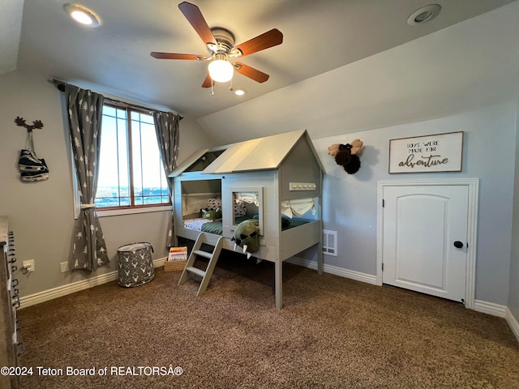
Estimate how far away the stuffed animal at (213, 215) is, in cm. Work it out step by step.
Opposite edges: (201, 215), (221, 214)
Actual size ≈ 33.2 cm
Size in the image = √((221 - 201)² + (215 - 214)²) = 20 px
Focal length ≈ 210 px
Distance = focal length · actual size / size in the image = 210 · 33.2 / 20 = 348.6 cm
